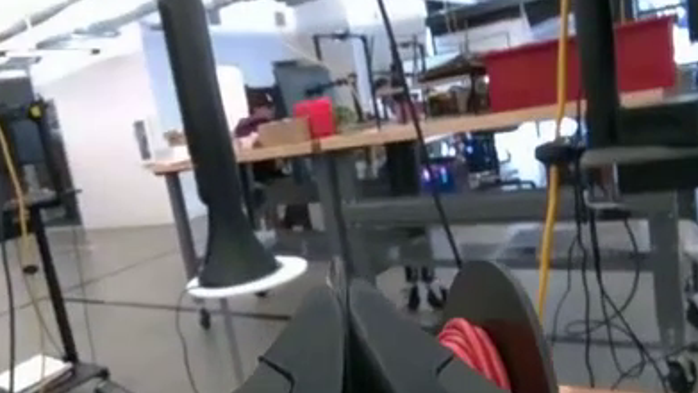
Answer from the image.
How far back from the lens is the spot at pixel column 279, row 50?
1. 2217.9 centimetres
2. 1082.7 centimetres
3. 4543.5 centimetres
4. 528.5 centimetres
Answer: 4
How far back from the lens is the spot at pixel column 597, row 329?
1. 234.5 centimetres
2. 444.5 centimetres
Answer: 1
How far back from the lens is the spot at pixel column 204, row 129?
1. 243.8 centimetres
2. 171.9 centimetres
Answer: 2
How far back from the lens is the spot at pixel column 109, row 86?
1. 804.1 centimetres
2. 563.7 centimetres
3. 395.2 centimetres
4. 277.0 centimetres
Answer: 2
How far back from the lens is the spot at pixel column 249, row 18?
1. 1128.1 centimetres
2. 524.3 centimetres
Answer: 2
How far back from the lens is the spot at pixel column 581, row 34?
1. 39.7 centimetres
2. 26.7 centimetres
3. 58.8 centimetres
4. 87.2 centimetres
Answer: 4
